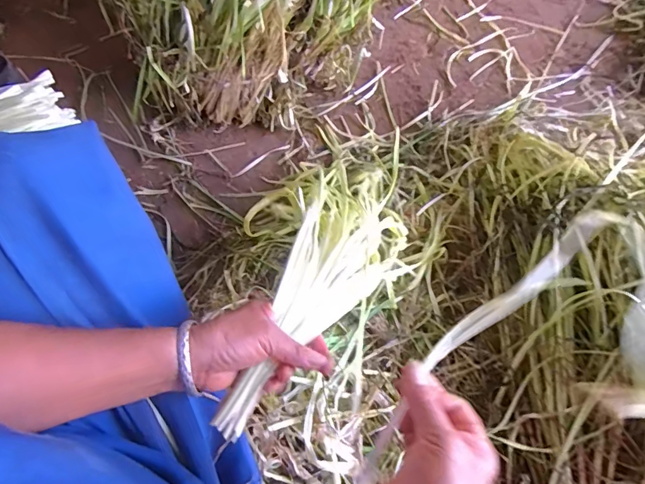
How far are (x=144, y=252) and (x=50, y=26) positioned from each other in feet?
2.797

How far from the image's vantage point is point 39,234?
0.349 meters

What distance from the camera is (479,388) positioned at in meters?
0.615

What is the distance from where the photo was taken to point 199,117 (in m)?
0.848

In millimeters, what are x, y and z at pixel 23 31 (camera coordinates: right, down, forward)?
(-672, -471, 955)

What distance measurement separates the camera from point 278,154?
85.9cm

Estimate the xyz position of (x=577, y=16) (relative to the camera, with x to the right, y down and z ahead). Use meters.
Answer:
(0.561, -0.500, 0.998)

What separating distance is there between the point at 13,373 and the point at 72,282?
0.279 ft

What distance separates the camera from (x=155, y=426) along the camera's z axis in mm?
378

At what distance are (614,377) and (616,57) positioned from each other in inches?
28.58

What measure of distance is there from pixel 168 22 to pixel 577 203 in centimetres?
65.4

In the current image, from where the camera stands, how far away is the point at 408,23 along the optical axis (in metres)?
1.008

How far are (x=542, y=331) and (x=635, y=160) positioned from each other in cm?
38.5

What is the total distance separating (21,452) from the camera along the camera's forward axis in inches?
8.86

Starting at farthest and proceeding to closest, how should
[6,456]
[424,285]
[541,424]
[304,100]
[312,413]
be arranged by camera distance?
[304,100], [424,285], [541,424], [312,413], [6,456]

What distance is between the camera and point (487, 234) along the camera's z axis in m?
0.694

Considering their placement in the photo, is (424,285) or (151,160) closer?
(424,285)

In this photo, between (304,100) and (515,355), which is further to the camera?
(304,100)

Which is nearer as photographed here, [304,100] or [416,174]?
[416,174]

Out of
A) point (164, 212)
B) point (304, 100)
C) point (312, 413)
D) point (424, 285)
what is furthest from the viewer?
point (304, 100)

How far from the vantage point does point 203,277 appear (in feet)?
2.258

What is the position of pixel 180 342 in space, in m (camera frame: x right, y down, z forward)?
(-0.118, 0.084, 0.360)

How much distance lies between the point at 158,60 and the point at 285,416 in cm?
57.6
